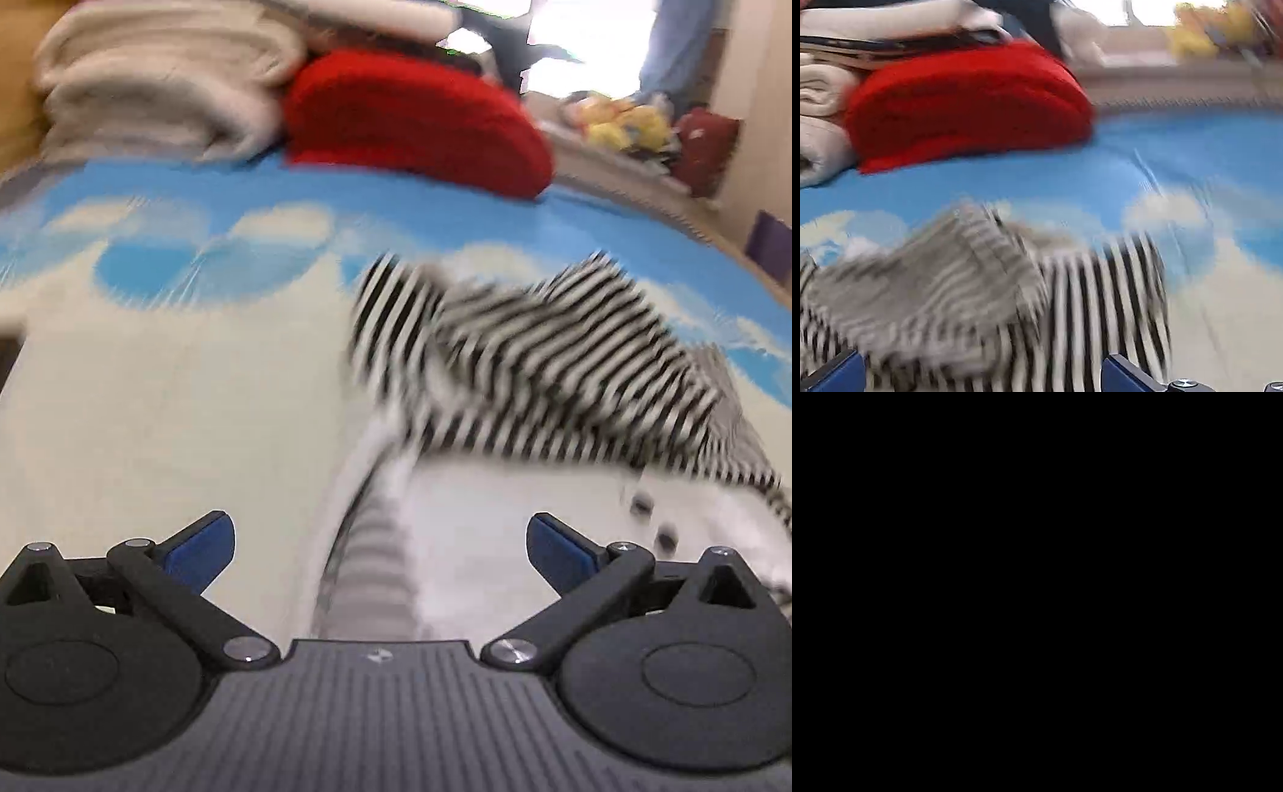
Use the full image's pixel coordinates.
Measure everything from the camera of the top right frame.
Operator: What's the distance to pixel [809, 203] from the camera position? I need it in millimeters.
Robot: I'd estimate 873 mm.
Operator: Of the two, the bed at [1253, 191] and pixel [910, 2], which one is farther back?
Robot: Farther: pixel [910, 2]
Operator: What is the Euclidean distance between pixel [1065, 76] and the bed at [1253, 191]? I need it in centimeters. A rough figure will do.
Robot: Roughly 50 cm in a straight line.
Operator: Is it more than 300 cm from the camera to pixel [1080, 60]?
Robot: No
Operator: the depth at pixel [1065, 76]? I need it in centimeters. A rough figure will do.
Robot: It's roughly 100 cm from the lens.
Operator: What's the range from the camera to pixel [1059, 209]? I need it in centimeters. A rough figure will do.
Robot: About 71 cm.
